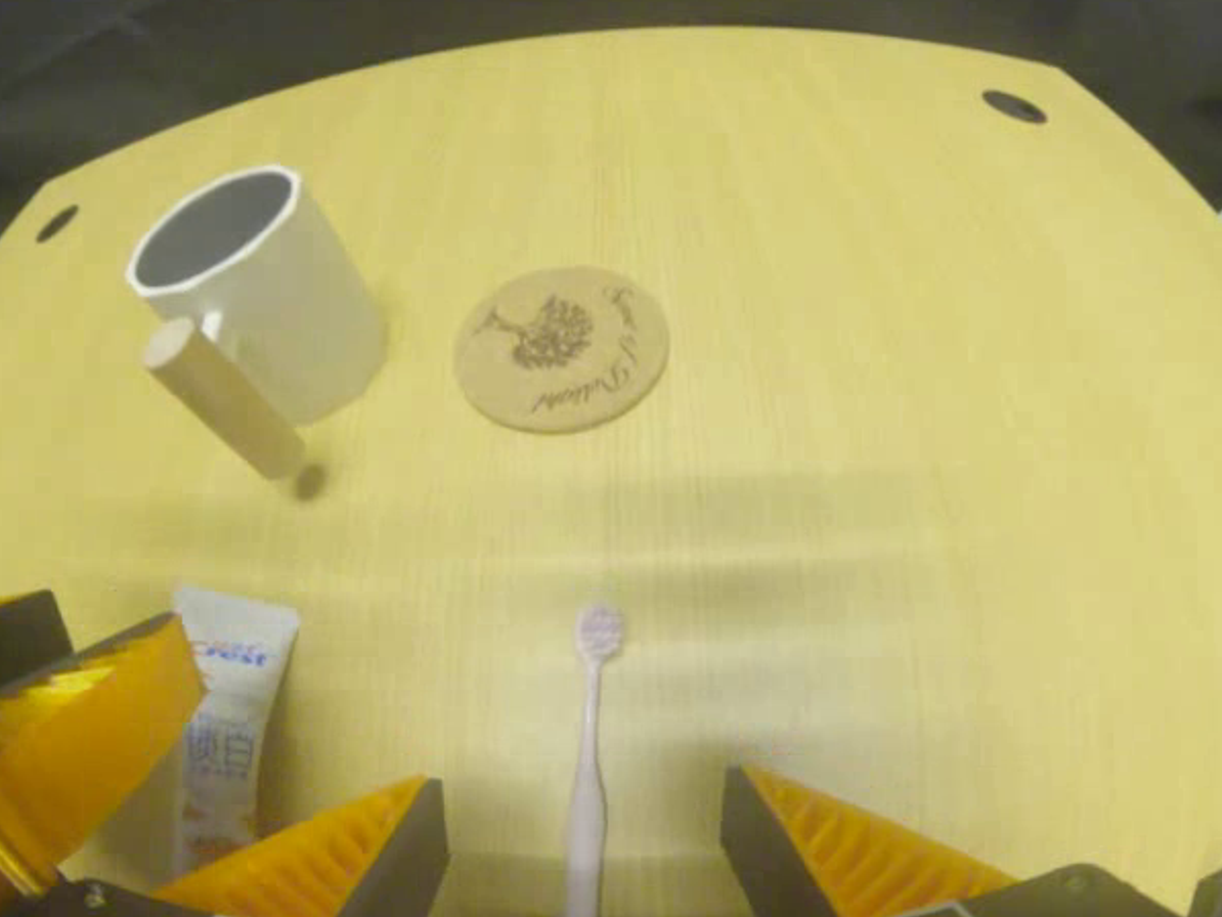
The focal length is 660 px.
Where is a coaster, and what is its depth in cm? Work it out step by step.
Position in the image: (561, 340)
Opposite edges: (455, 350), (666, 350)
Apparent span = 666 − 455 = 211 px
Real span ≈ 9.1 cm
Distance = focal length × real span ÷ apparent span = 660 × 9.1 ÷ 211 = 28.5 cm
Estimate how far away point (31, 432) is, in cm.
30.7
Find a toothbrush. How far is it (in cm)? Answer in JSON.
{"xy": [598, 633], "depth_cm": 21.7}
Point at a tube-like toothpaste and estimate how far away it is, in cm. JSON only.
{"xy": [242, 633], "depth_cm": 22.4}
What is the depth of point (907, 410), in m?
0.239
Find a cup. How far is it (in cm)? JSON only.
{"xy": [242, 269], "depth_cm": 18.9}
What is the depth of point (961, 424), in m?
0.233
